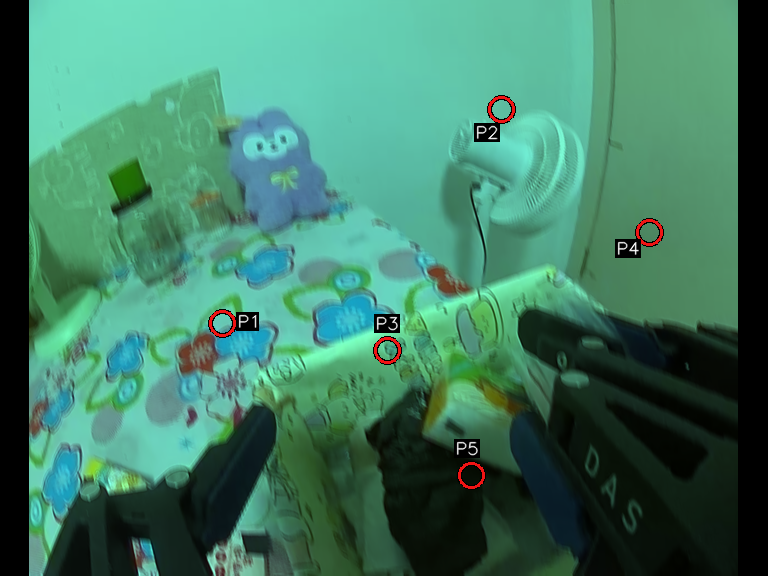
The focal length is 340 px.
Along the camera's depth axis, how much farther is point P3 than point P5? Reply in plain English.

Something like 42 mm.

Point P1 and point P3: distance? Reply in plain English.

Estimated: 247 mm.

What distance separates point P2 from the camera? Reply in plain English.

I'd say 755 mm.

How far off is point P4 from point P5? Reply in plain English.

About 1070 mm.

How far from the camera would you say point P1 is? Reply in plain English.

Roughly 344 mm from the viewpoint.

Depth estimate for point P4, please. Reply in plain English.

Maybe 809 mm.

